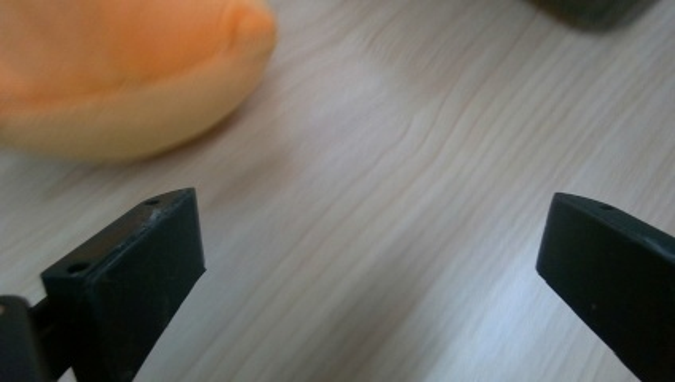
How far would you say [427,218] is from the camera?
15.7 cm

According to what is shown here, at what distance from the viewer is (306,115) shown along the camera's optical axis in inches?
6.92

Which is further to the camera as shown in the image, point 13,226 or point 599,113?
point 599,113

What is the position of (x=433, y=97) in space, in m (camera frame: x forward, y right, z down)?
(0.181, 0.050, -0.049)

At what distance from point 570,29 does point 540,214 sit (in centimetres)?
12.0

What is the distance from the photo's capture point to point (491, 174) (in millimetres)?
165

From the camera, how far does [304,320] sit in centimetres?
14.1

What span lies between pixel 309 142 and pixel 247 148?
0.100ft

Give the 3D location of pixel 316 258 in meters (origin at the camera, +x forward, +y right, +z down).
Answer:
(0.150, -0.009, 0.029)

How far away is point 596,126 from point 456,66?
77 millimetres

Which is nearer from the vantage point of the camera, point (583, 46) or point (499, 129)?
point (499, 129)

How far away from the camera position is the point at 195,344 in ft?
0.45

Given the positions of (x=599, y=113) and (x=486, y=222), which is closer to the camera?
(x=486, y=222)

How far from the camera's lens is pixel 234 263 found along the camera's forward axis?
0.15 metres

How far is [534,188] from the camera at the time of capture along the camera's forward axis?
0.16m

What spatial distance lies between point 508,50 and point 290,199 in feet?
0.48

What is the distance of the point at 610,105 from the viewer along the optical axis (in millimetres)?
180

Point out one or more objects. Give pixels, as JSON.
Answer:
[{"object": "plush", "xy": [126, 72]}]
